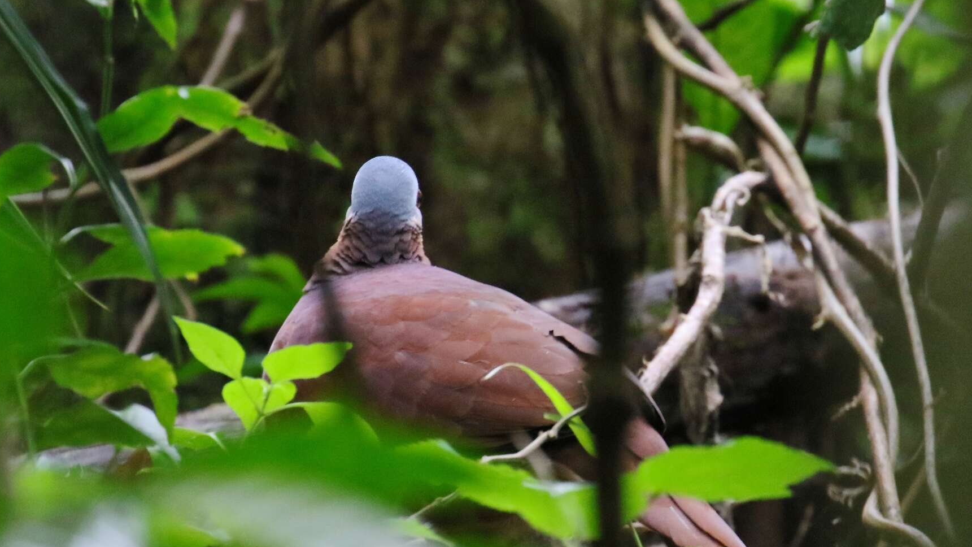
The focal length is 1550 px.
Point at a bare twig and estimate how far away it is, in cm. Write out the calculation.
Pixel: (708, 278)
Opposite edges: (650, 394), (747, 172)
Size in the image = √((747 - 650)² + (394 - 172)²) = 242 px
True size ≈ 14.8 cm
Depth = focal length × true size / size in the image = 1550 × 14.8 / 242 = 94.8 cm
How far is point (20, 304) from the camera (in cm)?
44.8
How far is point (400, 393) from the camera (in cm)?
96.4
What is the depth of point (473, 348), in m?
0.967
